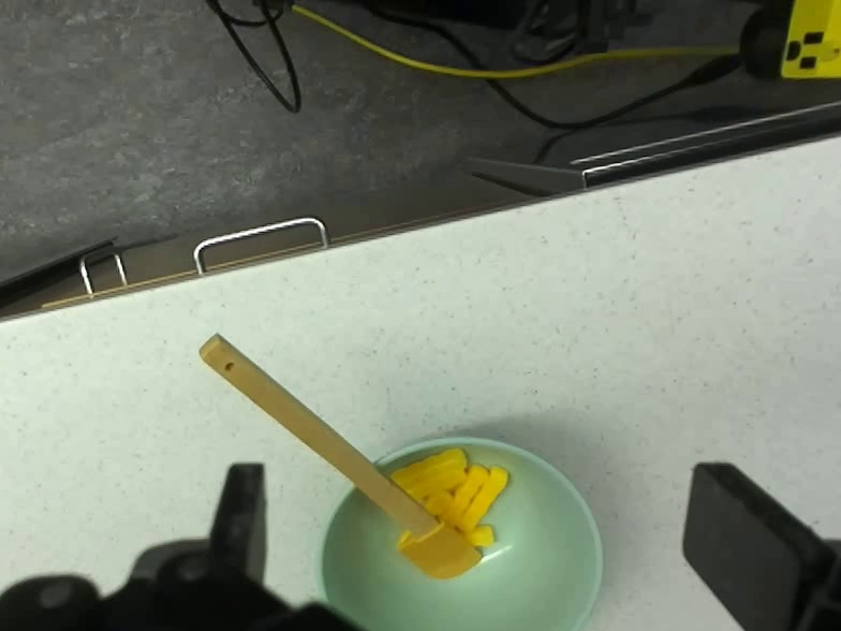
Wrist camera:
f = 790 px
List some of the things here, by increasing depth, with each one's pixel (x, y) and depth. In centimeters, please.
1. wooden spatula: [438, 549], 49.3 cm
2. yellow food stick: [497, 480], 50.1 cm
3. yellow food stick: [447, 480], 50.5 cm

